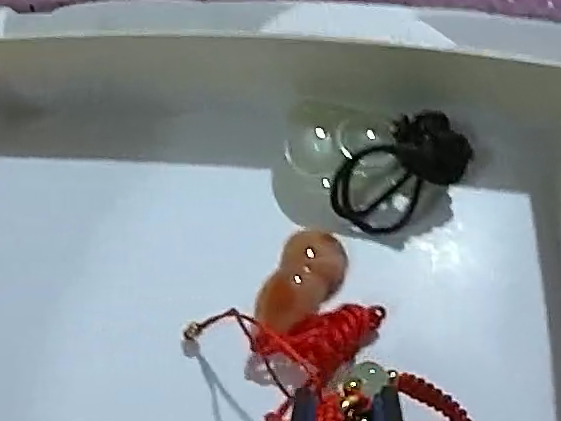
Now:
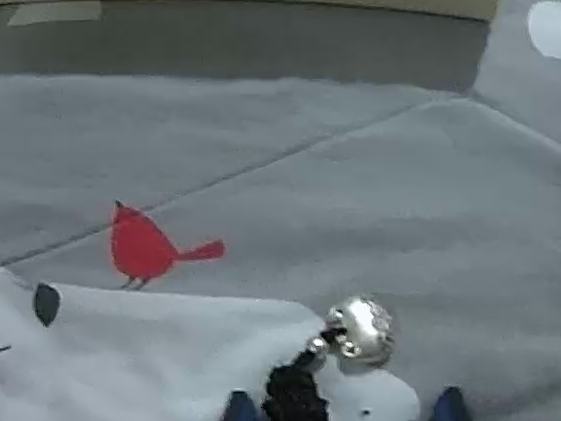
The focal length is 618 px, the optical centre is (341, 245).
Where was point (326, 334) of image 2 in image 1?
out of view
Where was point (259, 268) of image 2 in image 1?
out of view
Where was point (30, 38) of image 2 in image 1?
out of view
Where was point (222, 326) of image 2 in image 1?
out of view
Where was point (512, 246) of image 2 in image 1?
out of view
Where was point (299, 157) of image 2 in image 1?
out of view
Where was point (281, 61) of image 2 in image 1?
out of view
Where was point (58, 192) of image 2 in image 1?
out of view
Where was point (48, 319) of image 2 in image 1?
out of view
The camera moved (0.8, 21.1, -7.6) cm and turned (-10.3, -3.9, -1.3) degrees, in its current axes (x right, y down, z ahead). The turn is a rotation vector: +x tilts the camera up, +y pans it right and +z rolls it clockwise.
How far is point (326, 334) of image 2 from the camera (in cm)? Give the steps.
In image 1: out of view, so can't triangulate
Depth ≈ 13.1 cm
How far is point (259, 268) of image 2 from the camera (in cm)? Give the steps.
In image 1: out of view, so can't triangulate
Depth ≈ 13.9 cm
